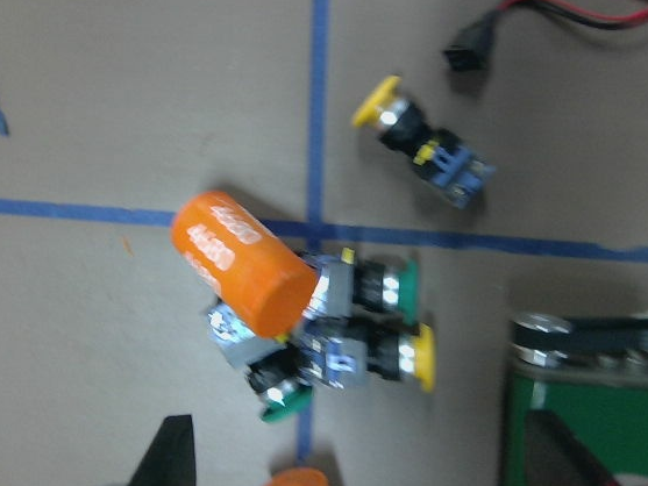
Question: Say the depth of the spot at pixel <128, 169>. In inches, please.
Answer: 13.5 inches from the camera.

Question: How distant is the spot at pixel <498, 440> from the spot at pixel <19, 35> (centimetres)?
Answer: They're about 40.2 centimetres apart.

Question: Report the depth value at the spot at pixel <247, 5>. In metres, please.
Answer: Estimated at 0.325 metres.

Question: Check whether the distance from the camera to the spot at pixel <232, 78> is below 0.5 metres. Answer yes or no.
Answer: Yes

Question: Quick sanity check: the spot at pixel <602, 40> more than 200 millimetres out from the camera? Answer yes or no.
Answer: Yes

